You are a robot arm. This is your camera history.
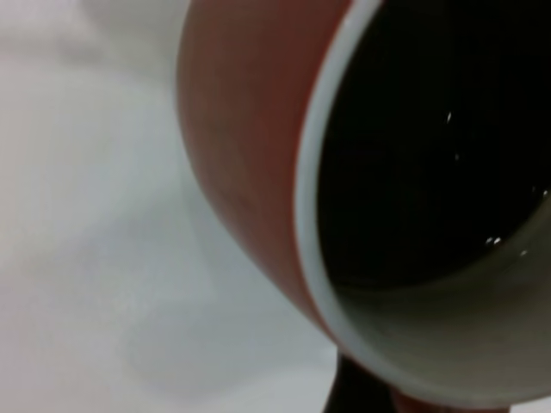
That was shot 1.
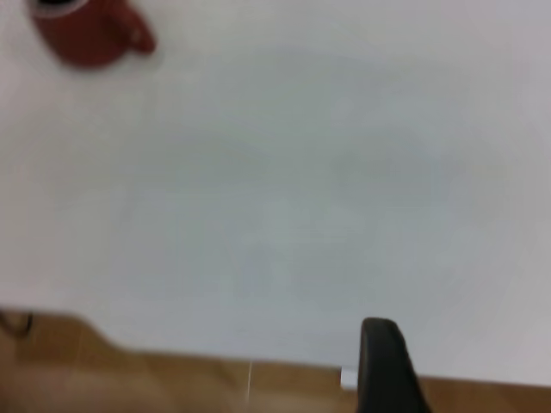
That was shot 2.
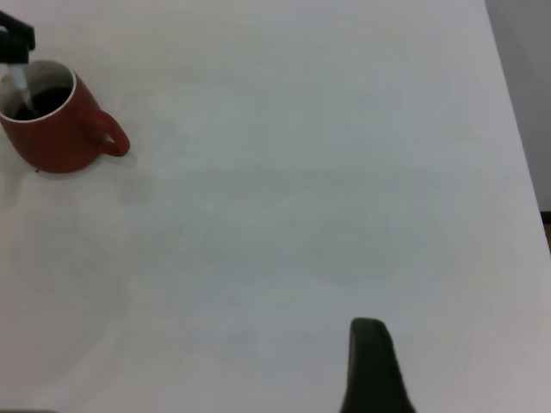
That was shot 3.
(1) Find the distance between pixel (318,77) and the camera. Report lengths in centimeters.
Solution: 61.4
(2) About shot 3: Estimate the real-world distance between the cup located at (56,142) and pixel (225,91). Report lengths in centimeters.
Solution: 19.5
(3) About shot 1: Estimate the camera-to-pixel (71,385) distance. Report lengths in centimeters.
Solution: 17.0
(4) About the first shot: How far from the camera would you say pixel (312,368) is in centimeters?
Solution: 19.6
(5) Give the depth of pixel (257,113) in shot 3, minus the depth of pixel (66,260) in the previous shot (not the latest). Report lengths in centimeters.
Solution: 11.0
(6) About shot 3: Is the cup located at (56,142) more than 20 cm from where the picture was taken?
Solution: Yep
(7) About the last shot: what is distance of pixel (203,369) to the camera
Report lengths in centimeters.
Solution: 45.5
